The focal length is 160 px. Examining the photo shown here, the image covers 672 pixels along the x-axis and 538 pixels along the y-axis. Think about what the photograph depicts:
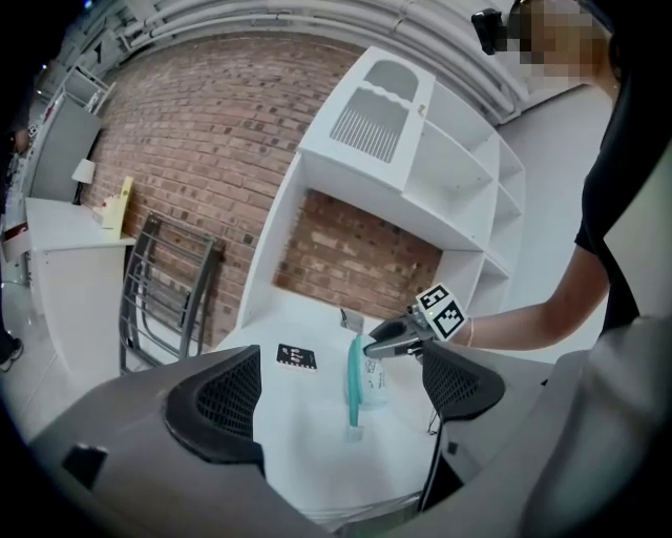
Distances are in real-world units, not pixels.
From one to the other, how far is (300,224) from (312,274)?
0.753 ft

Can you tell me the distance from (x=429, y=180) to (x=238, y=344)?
0.973m

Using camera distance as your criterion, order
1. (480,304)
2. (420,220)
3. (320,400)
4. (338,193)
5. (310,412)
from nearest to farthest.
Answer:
(310,412), (320,400), (420,220), (338,193), (480,304)

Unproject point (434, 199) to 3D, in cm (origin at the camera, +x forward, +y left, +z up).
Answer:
(67.2, -45.0, 33.6)

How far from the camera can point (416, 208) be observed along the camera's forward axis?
1.459 ft

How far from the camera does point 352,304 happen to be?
0.755 metres

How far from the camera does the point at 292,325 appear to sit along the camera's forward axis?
52.9 centimetres

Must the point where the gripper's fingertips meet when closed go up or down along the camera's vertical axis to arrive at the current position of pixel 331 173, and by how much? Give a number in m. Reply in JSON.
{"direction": "up", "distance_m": 0.336}

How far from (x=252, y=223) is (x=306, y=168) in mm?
362

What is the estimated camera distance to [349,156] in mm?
358

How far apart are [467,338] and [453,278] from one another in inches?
16.68

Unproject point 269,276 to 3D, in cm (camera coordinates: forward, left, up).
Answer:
(53.9, 25.7, -3.1)

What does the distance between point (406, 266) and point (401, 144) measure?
0.558 m

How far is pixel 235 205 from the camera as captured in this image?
0.612 m

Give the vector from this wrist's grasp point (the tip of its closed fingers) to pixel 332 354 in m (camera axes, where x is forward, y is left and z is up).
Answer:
(0.337, 0.035, -0.209)

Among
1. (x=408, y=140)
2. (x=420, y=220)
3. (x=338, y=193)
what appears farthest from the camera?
(x=338, y=193)

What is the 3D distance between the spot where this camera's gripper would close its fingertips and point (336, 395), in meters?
0.293

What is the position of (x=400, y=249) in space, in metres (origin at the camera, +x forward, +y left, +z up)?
(0.762, -0.295, 0.094)

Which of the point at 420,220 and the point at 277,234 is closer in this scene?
the point at 277,234

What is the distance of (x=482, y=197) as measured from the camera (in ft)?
1.682

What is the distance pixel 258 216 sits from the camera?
63.8 centimetres

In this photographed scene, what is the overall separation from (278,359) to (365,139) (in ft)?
2.012

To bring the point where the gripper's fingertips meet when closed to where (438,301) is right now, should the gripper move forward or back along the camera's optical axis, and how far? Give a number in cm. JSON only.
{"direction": "forward", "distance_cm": 14.0}

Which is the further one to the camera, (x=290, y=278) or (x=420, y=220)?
(x=290, y=278)

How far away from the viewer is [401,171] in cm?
38.1

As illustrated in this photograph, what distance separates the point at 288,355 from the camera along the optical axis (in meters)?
0.359
